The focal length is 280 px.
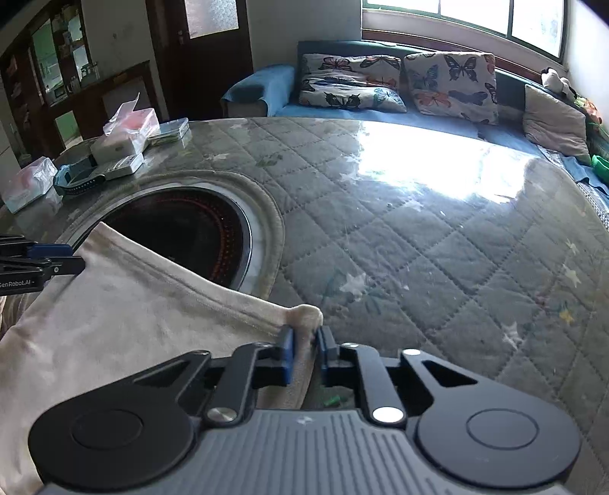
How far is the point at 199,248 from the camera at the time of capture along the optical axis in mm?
244

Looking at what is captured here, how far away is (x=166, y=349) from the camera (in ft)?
0.57

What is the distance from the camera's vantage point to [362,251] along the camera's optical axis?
0.743 feet

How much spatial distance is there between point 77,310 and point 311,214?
243 mm

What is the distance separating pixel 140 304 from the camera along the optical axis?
0.20 metres

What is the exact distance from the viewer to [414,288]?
0.20m

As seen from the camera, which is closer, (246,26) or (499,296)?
(499,296)

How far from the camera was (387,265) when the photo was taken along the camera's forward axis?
0.21 metres

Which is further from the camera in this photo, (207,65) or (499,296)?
(207,65)

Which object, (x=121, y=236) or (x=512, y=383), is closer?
(x=512, y=383)

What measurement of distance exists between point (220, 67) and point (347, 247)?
94.32 inches

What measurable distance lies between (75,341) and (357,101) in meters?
1.56

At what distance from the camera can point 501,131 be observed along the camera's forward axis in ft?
4.20

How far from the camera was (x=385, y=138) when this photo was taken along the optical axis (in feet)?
1.21

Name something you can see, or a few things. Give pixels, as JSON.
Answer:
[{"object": "plastic packet", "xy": [27, 183]}]

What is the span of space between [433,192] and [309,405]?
0.25 meters

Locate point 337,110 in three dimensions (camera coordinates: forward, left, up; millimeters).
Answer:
(1321, -171, 799)

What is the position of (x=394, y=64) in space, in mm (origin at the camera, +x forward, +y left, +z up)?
(1349, -549, 1220)
